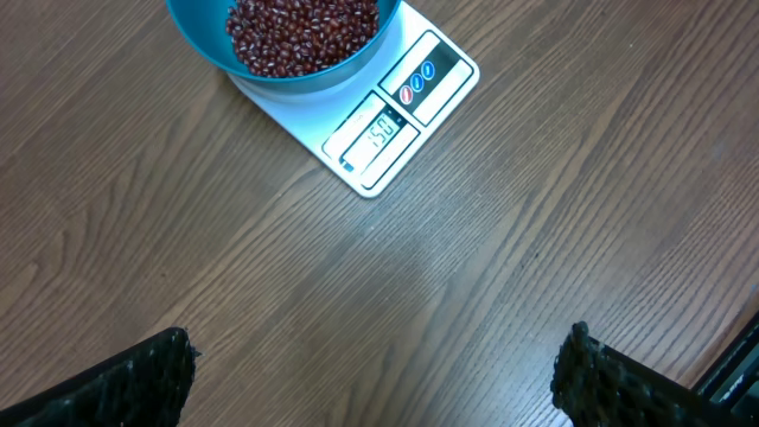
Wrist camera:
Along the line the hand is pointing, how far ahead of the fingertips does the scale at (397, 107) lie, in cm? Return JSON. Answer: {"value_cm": 26.3}
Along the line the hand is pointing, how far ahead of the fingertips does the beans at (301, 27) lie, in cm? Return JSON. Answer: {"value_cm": 25.7}
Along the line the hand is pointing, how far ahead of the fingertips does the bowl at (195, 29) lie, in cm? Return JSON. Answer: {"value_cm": 22.7}
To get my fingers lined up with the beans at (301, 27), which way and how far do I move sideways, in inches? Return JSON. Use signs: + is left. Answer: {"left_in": 2.4}
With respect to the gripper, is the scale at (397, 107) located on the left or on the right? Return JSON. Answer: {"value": "right"}
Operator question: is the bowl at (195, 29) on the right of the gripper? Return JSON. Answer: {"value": false}
